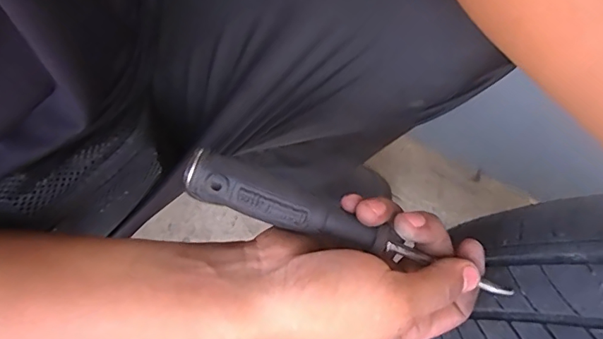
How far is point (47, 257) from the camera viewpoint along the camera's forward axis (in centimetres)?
27.1

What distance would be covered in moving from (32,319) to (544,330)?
267 millimetres

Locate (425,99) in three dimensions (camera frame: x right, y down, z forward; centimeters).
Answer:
(8.7, -4.9, 35.2)

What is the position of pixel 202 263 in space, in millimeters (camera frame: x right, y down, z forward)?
(-53, 50, 269)

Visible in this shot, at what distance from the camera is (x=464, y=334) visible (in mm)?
316

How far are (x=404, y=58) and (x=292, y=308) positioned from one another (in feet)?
0.558

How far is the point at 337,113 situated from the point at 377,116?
0.031 m

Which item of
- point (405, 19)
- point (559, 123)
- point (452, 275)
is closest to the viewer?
point (452, 275)

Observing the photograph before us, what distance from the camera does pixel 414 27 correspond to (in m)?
0.304

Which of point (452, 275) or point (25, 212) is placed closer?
point (452, 275)

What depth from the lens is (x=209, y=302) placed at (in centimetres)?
25.1

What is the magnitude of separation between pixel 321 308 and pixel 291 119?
0.165m

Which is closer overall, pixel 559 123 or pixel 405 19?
pixel 405 19

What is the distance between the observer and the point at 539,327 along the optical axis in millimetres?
272

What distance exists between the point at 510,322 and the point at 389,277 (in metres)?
0.091

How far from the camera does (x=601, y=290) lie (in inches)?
9.97

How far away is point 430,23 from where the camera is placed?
11.86 inches

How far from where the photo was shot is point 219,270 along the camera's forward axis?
0.866ft

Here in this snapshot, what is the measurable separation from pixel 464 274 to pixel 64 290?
212mm

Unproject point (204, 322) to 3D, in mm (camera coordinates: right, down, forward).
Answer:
(-48, 76, 249)

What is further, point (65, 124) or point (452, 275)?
point (65, 124)

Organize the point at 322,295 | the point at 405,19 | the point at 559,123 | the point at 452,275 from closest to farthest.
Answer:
the point at 322,295, the point at 452,275, the point at 405,19, the point at 559,123

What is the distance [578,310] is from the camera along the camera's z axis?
25.8 cm
